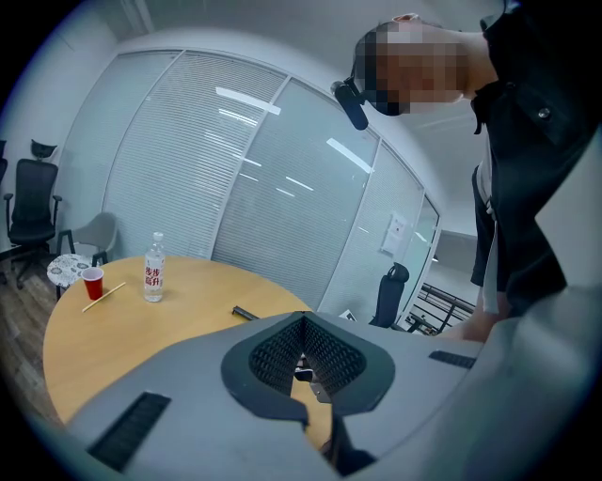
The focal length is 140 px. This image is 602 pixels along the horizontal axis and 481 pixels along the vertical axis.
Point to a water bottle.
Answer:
[153,268]

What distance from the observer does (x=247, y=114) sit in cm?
83.5

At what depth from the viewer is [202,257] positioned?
95.1 cm

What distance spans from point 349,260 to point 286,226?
0.74 m

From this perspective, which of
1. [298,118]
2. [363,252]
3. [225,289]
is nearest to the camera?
[225,289]

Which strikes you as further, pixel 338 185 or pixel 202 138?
pixel 338 185

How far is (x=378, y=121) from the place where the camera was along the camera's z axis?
1.21 metres

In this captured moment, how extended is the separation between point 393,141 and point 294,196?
4.804 ft

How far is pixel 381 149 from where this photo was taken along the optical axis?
1.28 m

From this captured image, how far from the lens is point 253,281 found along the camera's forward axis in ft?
2.66

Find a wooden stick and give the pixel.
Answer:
(103,296)

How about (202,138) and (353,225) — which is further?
(353,225)

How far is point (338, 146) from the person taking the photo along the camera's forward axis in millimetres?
1115

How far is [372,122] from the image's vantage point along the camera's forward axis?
1182mm

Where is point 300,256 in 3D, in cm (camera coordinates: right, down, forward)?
(-0.4, 13.8, 121.2)

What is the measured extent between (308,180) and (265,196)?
0.37m

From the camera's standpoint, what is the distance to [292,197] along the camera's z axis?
1085mm

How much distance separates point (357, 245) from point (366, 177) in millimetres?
703

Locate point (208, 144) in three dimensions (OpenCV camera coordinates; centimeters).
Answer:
(-67.1, -70.4, 80.2)
